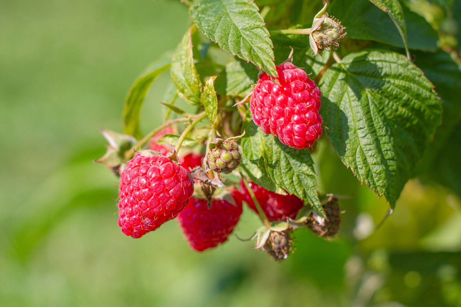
Question: Distance from camera: which is greater, the red raspberry near [287, 106] or the stem near [151, 135]?
1: the red raspberry 2: the stem
Answer: 2

Question: I'd like the distance from the camera to the unripe green raspberry near [329, 34].
1: 0.17m 2: 0.24m
Answer: 1

Question: 0.008m wide hole, the raspberry near [151, 193] pass or not
1: Yes 2: No
Answer: 2

Question: The red raspberry near [287, 106] width? Round it.
Answer: 0.02m.

